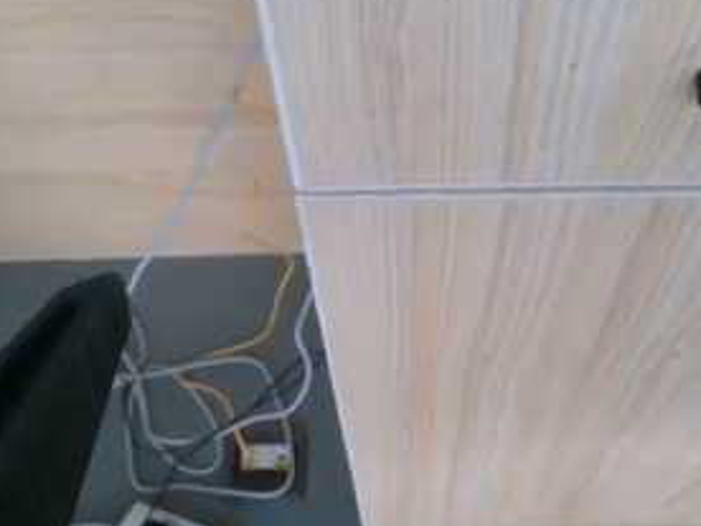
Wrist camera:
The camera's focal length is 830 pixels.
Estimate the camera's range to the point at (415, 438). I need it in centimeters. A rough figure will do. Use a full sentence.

From the viewpoint of this photo, the point at (415, 438) is 63 centimeters away.

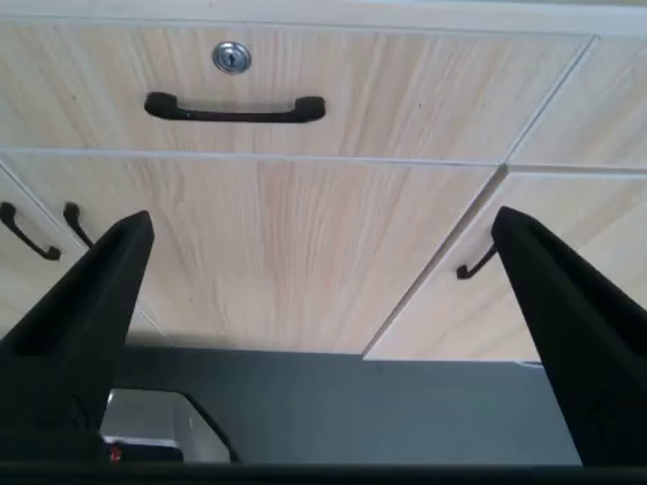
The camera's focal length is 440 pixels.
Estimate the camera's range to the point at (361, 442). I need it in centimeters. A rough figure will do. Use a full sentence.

From the viewpoint of this photo, the point at (361, 442) is 105 centimeters away.

